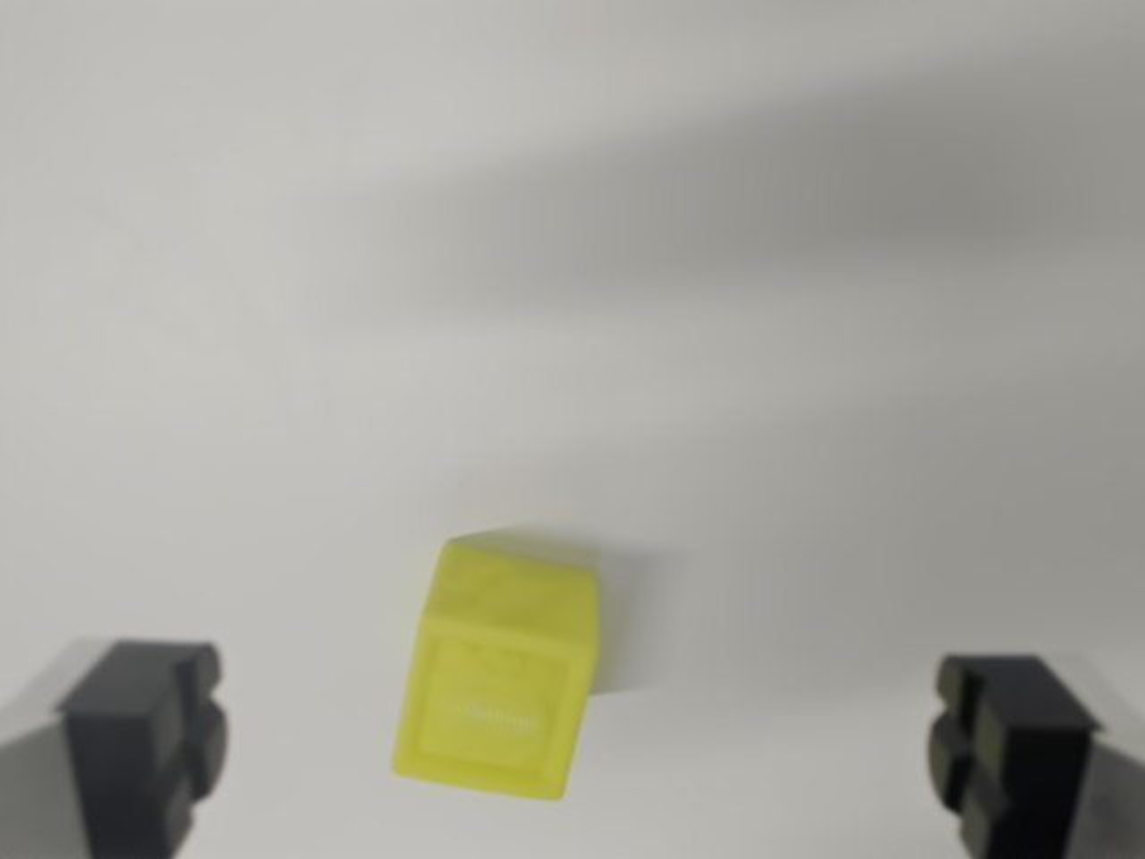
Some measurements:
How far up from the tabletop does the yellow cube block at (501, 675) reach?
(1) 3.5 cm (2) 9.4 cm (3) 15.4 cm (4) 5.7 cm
4
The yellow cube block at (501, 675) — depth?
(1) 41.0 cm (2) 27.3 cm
2
